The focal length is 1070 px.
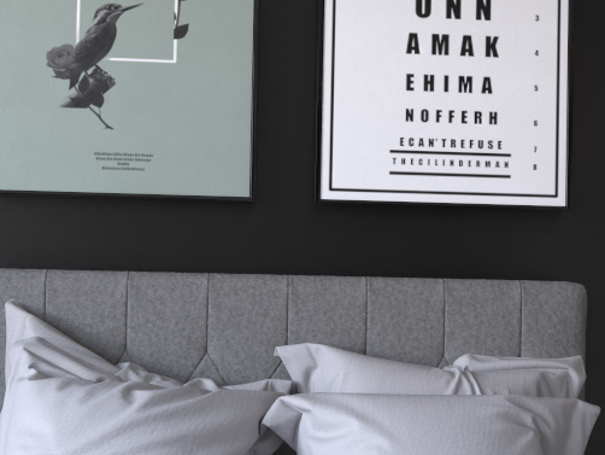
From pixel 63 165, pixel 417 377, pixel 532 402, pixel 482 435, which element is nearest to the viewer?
pixel 482 435

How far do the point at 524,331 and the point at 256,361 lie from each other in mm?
794

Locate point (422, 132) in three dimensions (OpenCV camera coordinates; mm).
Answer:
(366, -289, 3264)

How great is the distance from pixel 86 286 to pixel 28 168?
0.41 metres

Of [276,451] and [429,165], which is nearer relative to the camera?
[276,451]

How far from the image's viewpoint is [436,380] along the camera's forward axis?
2.90 m

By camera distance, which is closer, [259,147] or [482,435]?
[482,435]

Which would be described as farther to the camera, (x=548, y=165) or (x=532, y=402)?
(x=548, y=165)

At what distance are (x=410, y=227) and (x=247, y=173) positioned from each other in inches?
20.8

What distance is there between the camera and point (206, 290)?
3080 mm

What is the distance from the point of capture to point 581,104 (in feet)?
11.0

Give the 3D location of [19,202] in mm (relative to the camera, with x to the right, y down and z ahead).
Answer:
(-844, -74, 3224)

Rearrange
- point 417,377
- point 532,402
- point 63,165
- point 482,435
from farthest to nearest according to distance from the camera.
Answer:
point 63,165 → point 417,377 → point 532,402 → point 482,435

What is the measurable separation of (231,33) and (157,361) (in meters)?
1.01

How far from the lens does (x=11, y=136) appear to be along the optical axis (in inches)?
126

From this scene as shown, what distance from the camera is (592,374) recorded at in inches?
130

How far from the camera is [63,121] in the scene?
320cm

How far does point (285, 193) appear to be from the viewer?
3275 mm

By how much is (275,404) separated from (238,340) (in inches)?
14.4

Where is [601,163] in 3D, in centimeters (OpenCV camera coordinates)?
(94, -20, 334)

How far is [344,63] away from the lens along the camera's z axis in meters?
3.27

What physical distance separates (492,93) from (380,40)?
38cm

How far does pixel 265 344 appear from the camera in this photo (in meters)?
3.06
